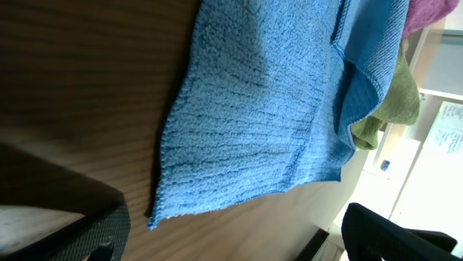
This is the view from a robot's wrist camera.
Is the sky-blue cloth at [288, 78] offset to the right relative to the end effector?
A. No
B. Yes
B.

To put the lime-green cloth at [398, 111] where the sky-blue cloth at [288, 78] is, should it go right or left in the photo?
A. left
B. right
A.

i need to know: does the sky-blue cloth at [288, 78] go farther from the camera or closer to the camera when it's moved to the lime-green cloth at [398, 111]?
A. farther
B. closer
A.

